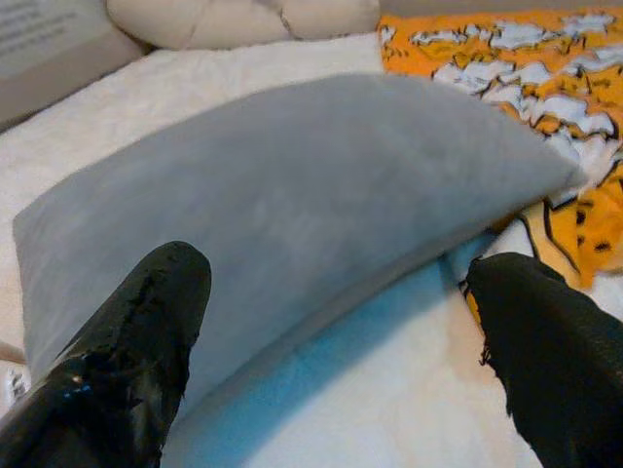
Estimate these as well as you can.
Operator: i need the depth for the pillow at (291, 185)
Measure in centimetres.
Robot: Its depth is about 22.9 centimetres.
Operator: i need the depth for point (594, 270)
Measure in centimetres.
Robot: Its depth is about 29.2 centimetres.
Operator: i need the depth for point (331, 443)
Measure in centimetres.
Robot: Its depth is about 25.5 centimetres.
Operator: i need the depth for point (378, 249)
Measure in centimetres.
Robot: Its depth is about 24.6 centimetres.
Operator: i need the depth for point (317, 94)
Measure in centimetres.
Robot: Its depth is about 28.8 centimetres.
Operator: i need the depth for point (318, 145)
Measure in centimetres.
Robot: Its depth is about 24.6 centimetres.
